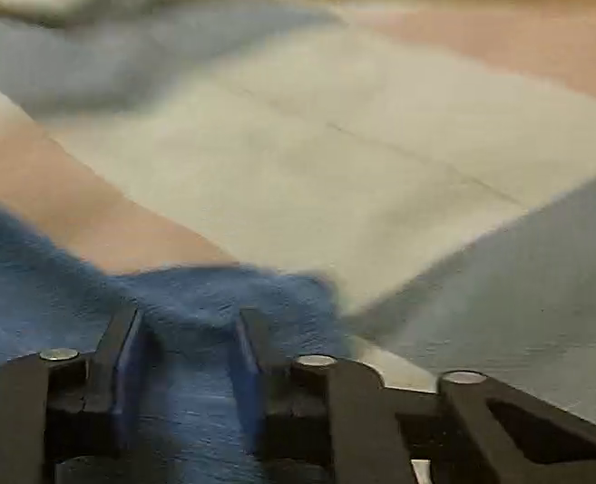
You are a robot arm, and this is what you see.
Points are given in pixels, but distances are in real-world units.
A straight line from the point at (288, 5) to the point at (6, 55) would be 14 centimeters long.
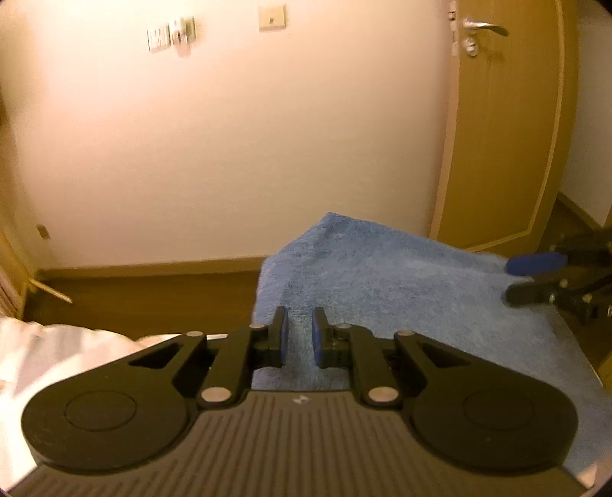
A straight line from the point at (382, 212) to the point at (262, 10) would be 92 centimeters long.
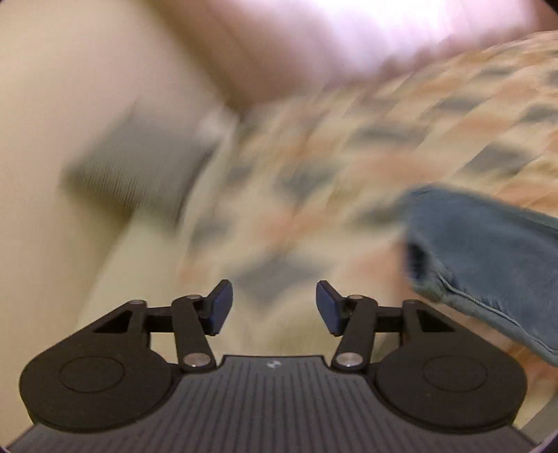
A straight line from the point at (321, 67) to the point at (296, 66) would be 15 centimeters long.
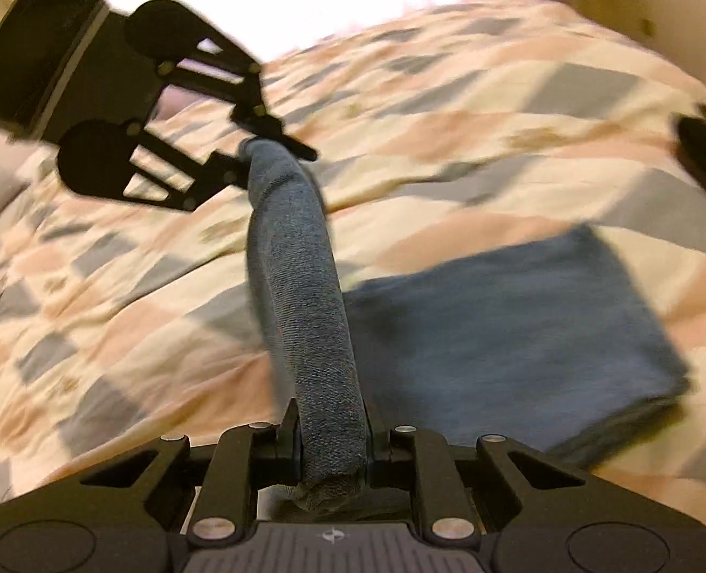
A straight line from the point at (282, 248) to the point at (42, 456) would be 54 centimeters long.
